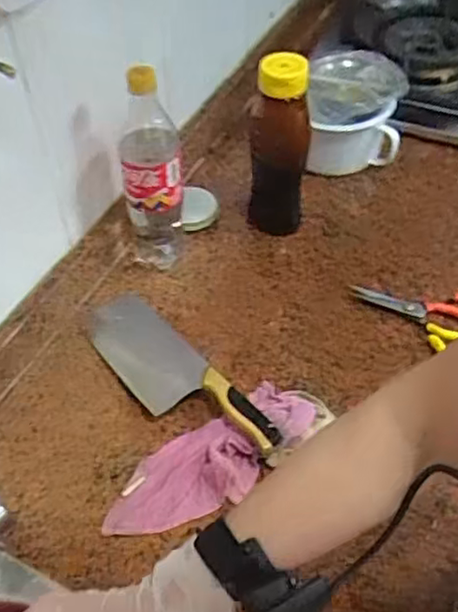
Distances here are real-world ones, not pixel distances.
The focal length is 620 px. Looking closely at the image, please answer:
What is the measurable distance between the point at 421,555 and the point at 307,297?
1.101 feet

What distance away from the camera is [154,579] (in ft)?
1.34

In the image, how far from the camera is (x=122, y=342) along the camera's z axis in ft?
2.38

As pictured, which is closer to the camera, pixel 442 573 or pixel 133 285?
pixel 442 573

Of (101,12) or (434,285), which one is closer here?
(434,285)

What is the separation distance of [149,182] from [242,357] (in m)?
0.22

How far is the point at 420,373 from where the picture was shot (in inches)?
15.03

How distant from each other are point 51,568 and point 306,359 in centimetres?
35.7

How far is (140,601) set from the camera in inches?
15.49

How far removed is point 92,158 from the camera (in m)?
0.77

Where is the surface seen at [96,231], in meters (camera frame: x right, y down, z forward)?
(-0.166, -0.092, 0.779)

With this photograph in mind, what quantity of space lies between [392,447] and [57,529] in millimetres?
363

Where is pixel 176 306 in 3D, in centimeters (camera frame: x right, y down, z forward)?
(-6.5, 0.2, 77.3)

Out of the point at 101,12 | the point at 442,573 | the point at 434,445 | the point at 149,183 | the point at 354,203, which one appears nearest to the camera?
the point at 434,445

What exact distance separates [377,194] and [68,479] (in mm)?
583

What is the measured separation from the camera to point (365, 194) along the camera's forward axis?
0.91 metres

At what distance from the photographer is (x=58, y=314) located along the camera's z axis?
741 millimetres

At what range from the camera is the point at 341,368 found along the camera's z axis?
712mm

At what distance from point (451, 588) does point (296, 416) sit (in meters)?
0.21

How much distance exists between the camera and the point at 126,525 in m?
0.58

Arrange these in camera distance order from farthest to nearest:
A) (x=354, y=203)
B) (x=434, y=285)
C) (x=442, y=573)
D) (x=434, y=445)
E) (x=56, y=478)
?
(x=354, y=203) > (x=434, y=285) > (x=56, y=478) > (x=442, y=573) > (x=434, y=445)

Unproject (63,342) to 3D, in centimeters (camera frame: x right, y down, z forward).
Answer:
(-19.9, 4.4, 73.5)

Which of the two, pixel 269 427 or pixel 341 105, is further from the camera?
pixel 341 105
